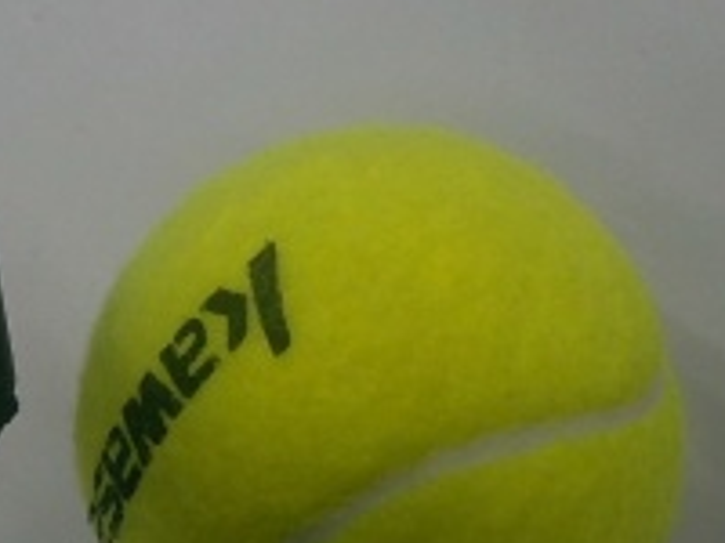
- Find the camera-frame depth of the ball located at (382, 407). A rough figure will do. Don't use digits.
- Sixty-two millimetres
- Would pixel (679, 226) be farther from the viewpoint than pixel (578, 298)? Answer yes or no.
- Yes
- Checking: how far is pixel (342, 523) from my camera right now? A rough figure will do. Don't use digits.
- Sixty-two millimetres
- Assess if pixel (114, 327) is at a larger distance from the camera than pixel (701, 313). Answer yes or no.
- No
